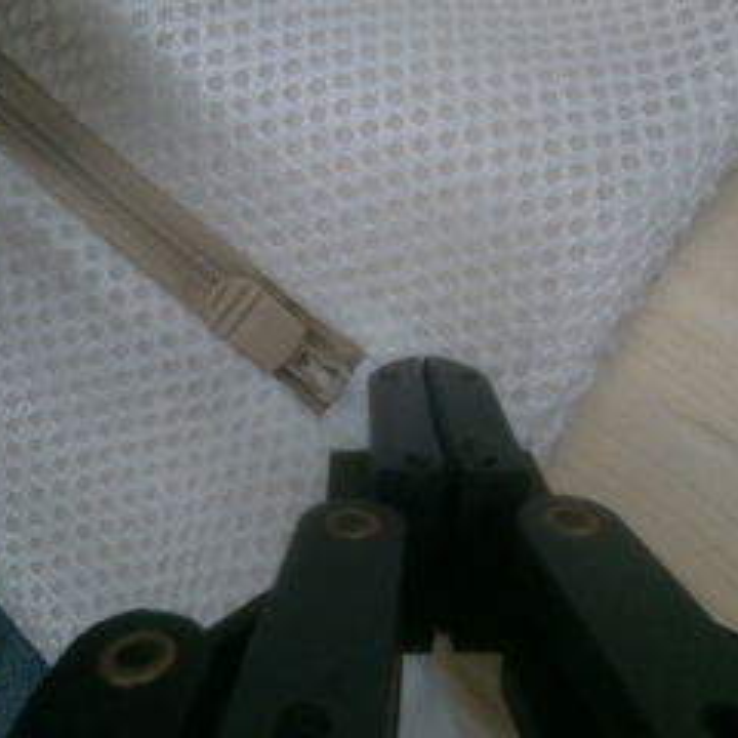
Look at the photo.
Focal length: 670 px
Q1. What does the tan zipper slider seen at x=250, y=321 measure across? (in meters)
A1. Looks like 0.011 m.

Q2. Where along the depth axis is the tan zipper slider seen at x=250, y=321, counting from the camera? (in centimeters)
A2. Maybe 11.1 cm.

